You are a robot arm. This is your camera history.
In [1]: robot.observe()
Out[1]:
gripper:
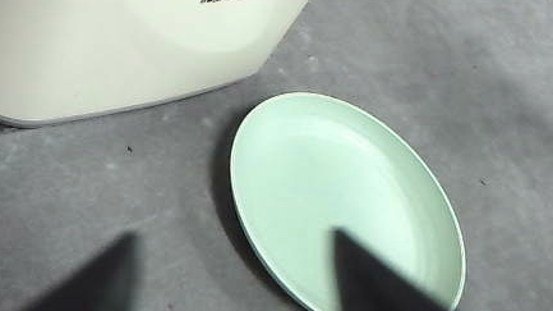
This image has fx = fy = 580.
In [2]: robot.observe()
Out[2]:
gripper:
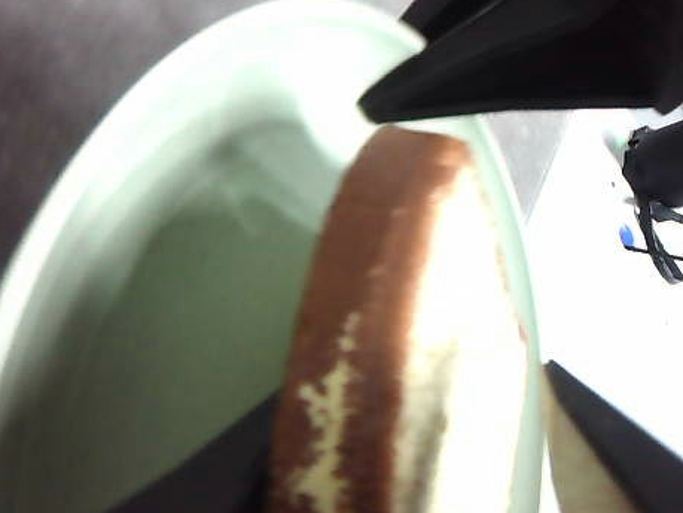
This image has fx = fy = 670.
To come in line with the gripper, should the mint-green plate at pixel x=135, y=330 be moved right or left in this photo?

right

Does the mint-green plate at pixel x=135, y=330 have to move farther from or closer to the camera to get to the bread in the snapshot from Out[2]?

closer

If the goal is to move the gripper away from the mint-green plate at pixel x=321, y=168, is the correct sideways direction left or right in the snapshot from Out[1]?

left

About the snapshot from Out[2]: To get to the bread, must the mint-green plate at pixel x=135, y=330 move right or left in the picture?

right

